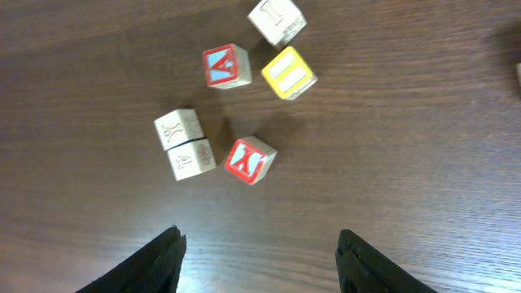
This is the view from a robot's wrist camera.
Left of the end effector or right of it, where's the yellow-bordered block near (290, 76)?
Right, that's it.
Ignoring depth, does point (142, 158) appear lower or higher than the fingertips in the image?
In the image, point (142, 158) appears higher than the fingertips.
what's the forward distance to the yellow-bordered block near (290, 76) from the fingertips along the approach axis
Roughly 13.5 cm ahead of the tips.
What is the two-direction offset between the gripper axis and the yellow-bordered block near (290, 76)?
You'd move 2.4 cm right and 3.5 cm up.
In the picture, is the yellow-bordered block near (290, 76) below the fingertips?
No.
